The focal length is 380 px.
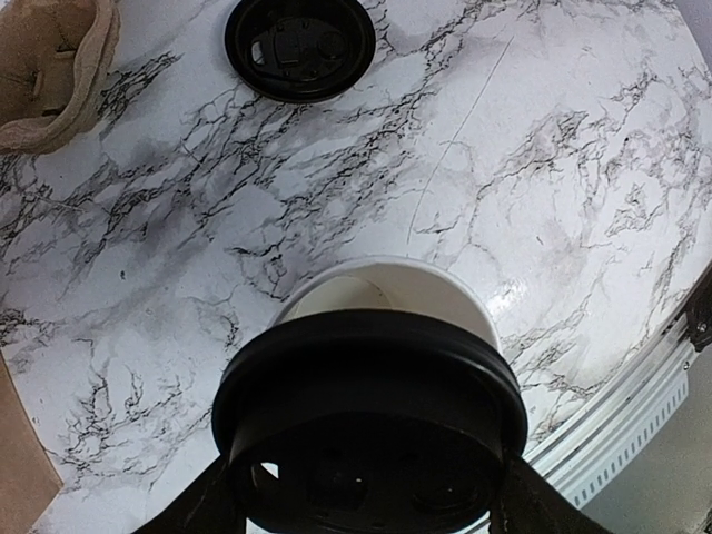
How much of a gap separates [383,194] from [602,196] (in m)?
0.19

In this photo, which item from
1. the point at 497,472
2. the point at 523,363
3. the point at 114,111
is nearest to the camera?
the point at 497,472

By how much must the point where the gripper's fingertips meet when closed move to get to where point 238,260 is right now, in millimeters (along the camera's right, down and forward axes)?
(-74, -61, 121)

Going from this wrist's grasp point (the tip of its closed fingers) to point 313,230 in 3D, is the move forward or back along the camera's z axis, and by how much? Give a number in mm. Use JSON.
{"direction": "forward", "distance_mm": 127}

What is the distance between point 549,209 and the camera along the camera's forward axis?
249mm

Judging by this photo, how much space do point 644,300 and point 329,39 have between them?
336 millimetres

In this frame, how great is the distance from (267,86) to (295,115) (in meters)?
0.03

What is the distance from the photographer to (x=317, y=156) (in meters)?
0.22

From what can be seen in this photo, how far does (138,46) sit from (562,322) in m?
0.36

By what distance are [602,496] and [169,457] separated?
0.41 meters

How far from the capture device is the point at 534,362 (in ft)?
0.84

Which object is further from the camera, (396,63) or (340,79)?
(396,63)

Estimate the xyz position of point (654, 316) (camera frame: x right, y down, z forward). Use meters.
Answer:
(0.278, 0.040, 0.282)

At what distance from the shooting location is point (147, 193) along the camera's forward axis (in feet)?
0.66

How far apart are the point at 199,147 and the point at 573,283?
0.914 ft

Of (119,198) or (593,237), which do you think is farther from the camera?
(593,237)

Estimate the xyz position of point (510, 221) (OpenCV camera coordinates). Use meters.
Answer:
(0.101, -0.036, 0.244)

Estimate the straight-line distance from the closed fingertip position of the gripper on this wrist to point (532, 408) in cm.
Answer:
21.8

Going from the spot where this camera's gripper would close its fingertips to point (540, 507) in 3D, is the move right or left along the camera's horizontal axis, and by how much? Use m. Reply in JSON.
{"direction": "right", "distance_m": 0.035}

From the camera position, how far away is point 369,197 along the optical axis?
225 mm

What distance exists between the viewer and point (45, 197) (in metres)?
0.18

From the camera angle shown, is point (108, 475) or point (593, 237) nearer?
point (108, 475)

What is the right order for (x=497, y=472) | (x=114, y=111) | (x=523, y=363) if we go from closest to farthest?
(x=497, y=472) → (x=114, y=111) → (x=523, y=363)

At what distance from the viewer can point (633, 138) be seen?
0.26 metres

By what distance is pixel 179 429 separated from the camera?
0.21 metres

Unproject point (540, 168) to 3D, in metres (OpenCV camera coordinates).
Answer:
(0.129, -0.077, 0.246)

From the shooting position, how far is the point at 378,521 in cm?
8.8
